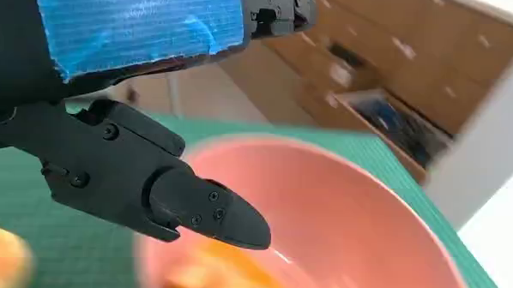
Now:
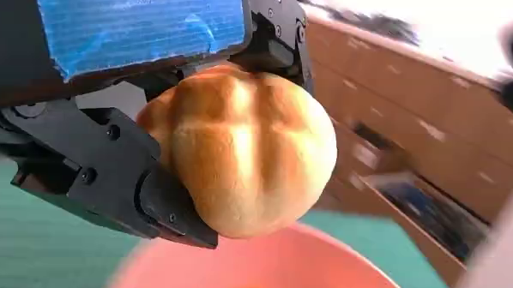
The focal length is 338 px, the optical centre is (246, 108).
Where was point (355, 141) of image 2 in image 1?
[331, 60]
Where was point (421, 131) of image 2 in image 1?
[394, 49]
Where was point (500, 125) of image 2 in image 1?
[468, 42]
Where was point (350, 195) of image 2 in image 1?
[325, 113]
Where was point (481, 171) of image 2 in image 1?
[446, 86]
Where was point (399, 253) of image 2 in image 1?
[382, 162]
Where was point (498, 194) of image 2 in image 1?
[459, 106]
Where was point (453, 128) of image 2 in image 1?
[424, 45]
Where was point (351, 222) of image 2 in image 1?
[339, 138]
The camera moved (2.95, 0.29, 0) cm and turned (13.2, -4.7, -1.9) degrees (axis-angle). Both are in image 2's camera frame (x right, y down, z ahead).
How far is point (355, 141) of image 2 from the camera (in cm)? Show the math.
Same point in image 1: (331, 60)
Lens distortion: small
Without the rotation = (331, 60) rotated by (-13.2, 4.7, 1.9) degrees = (361, 141)
Shift in x = 361 - 355 = 6 px, too small to triangulate
Depth ~ 174.1 cm
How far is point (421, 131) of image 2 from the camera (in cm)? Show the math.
Same point in image 1: (394, 49)
Lens distortion: small
Without the rotation = (394, 49) rotated by (-13.2, 4.7, 1.9) degrees = (427, 132)
Shift in x = 427 - 421 = 6 px, too small to triangulate
Depth ~ 164.4 cm
